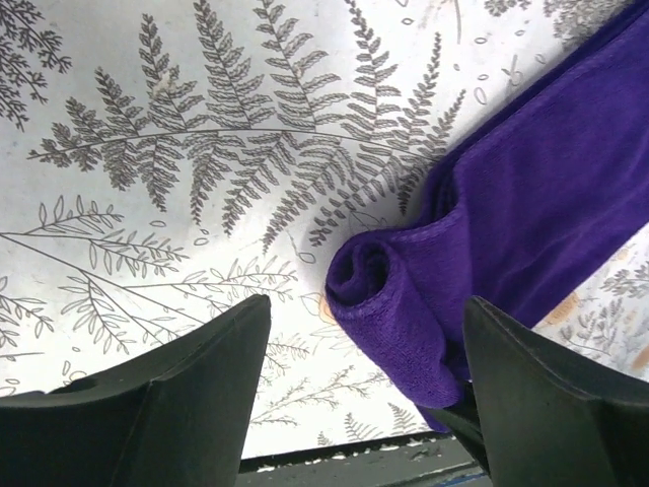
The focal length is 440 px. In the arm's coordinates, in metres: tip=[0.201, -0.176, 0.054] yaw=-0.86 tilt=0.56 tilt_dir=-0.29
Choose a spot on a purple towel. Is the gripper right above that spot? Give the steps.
Purple towel: pixel (623, 129)
Spot straight below the gripper: (310, 233)
Offset right in the image ≈ 0.189 m
Offset up in the image ≈ 0.021 m
Image right, in the arm's axes = (cos(yaw), sin(yaw)) = (cos(-0.86), sin(-0.86)) = (0.652, -0.758)
Image up, in the arm's axes = (-sin(yaw), cos(yaw)) = (0.758, 0.652)
Move = offset right × image right + offset up × image up = 0.189 × (0.652, -0.758) + 0.021 × (0.758, 0.652) = (0.139, -0.130) m
New position = tip + move = (0.201, -0.176) + (0.139, -0.130) = (0.340, -0.306) m
Distance to move = √(0.139² + (-0.130)²) = 0.190 m
Lined up (within 0.02 m)? 0.190 ≥ 0.02, so no
